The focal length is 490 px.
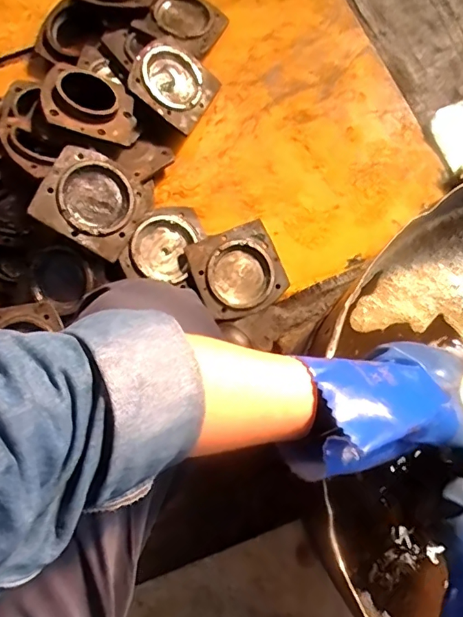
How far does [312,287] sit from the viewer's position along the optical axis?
87.8 centimetres

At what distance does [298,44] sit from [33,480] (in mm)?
1063

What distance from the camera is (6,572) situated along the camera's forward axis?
260mm

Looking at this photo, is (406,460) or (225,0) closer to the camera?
(406,460)

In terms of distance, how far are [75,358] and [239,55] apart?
950 millimetres

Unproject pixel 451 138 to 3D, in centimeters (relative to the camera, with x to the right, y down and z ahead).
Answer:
(42.9, -33.1, 95.4)

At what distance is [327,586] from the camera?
2.408ft

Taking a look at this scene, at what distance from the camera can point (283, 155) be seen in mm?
968

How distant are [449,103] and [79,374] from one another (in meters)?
0.991

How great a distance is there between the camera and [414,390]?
357 millimetres

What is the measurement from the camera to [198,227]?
34.75 inches

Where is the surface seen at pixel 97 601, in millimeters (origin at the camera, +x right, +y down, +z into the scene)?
(-102, 225, 375)

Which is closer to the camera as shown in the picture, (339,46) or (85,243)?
(85,243)

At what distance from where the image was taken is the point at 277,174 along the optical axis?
0.956 m

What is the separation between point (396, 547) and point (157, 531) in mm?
440

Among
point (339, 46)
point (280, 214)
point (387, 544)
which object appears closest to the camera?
point (387, 544)

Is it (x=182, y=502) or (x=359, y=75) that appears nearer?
(x=182, y=502)

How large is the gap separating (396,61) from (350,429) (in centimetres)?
95.3

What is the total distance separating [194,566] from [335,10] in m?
1.121

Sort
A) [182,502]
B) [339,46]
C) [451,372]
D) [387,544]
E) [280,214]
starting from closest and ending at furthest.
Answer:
1. [451,372]
2. [387,544]
3. [182,502]
4. [280,214]
5. [339,46]

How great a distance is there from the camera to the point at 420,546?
487 mm

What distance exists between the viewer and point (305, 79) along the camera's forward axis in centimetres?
102.0

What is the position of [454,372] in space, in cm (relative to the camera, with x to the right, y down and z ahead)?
(19.0, 5.4, 41.7)
